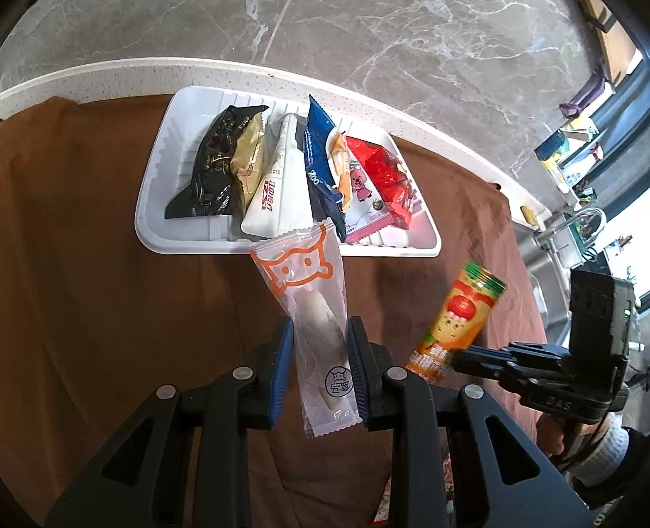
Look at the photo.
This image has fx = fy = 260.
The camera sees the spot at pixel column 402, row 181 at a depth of 0.23 m.
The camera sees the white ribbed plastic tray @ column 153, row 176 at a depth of 0.14 m.
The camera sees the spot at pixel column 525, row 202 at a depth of 0.65 m.
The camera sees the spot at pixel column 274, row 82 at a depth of 0.23 m.
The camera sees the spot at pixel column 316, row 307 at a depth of 0.12 m.
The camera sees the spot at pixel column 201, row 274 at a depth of 0.16 m.
